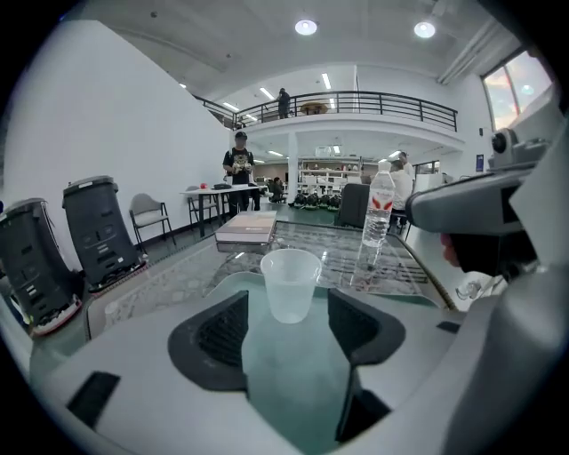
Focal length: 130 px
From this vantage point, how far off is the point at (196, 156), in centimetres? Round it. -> 207 cm.
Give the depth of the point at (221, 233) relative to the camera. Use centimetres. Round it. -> 36 cm.
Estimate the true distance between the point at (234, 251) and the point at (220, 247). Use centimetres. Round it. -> 5 cm.
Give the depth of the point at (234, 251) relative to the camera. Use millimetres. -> 334 mm.
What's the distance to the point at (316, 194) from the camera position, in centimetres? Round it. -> 378 cm.
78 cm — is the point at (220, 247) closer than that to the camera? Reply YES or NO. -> YES.
